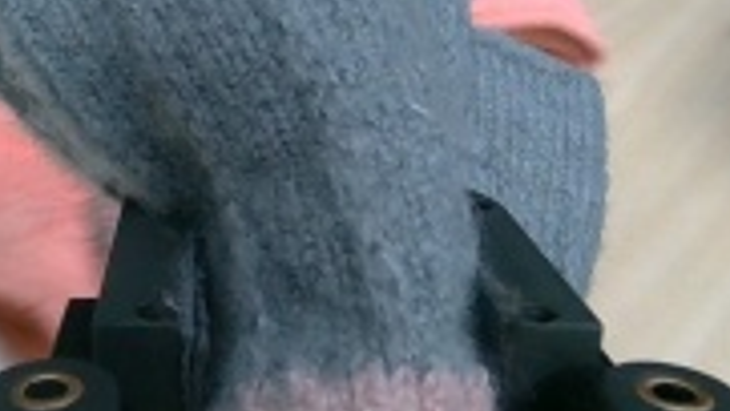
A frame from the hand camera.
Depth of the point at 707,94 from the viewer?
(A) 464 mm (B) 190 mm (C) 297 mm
A
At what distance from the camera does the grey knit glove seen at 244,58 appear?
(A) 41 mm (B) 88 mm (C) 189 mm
B
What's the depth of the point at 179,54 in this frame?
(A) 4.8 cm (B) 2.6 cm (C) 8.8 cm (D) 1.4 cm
C
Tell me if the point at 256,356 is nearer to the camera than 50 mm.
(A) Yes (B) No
B
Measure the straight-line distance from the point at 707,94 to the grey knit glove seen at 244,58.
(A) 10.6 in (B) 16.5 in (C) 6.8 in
B
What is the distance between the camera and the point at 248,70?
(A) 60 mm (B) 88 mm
B
